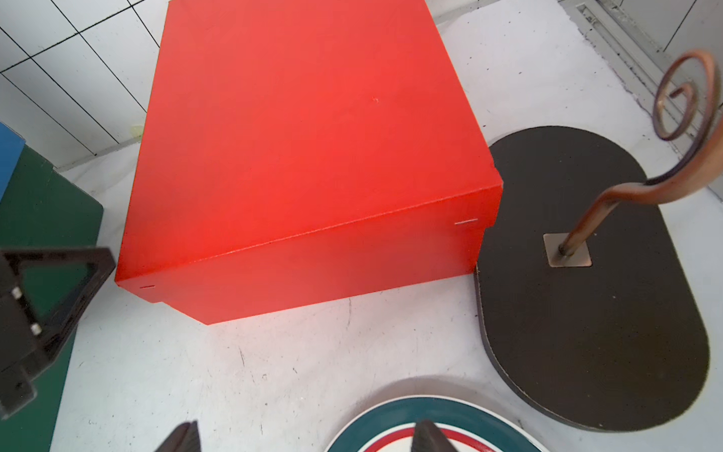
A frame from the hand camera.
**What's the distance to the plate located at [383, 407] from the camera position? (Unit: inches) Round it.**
around 10 in

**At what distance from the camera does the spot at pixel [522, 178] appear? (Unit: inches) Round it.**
around 12 in

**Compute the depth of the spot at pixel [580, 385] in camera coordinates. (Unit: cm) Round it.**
around 23 cm

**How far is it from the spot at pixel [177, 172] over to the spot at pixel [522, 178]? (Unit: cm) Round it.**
around 28 cm

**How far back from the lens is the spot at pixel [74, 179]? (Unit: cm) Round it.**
around 46 cm

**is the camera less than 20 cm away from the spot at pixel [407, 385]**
no

